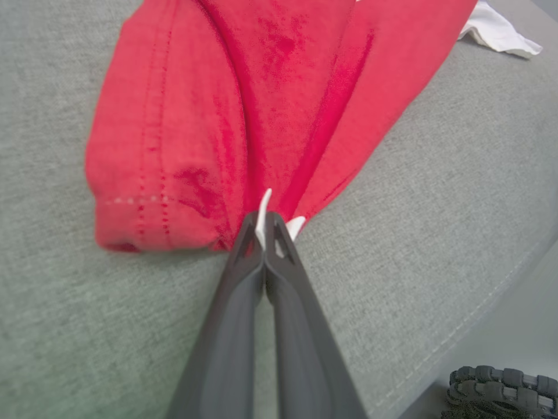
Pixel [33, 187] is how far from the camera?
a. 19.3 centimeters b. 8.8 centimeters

b. 8.8 centimeters

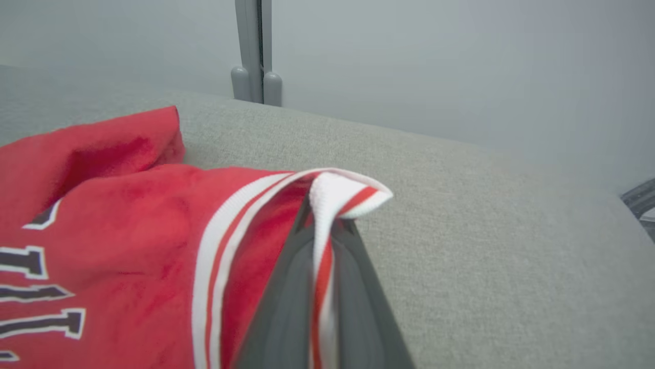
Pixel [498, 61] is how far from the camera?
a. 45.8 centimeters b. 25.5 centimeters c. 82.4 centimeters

a. 45.8 centimeters

